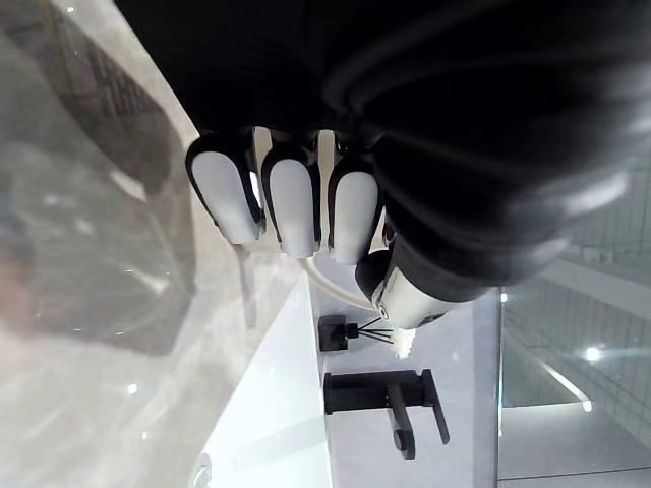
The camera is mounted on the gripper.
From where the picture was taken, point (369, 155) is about 8.7 centimeters away.
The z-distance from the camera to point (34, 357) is 8.2 centimeters.
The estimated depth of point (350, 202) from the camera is 9.4 centimeters.
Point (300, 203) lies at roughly 10.0 centimeters from the camera.
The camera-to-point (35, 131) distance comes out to 8.5 centimeters.
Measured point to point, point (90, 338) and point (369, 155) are 10.3 centimeters apart.
